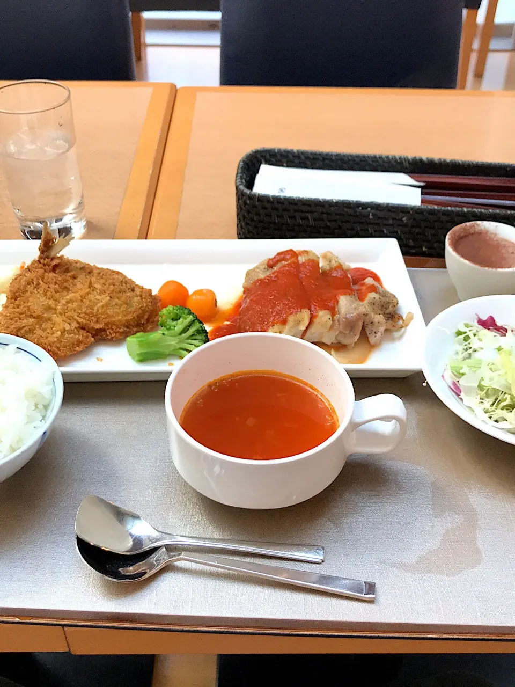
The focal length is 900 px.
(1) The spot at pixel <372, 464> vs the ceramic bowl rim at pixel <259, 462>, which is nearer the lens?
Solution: The ceramic bowl rim at pixel <259, 462>
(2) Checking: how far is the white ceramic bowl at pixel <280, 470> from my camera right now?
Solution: 492 millimetres
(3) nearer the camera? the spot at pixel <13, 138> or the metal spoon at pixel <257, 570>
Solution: The metal spoon at pixel <257, 570>
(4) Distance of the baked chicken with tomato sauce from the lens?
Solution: 648 millimetres
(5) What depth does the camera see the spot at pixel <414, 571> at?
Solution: 506 millimetres
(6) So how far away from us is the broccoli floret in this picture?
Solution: 627 millimetres
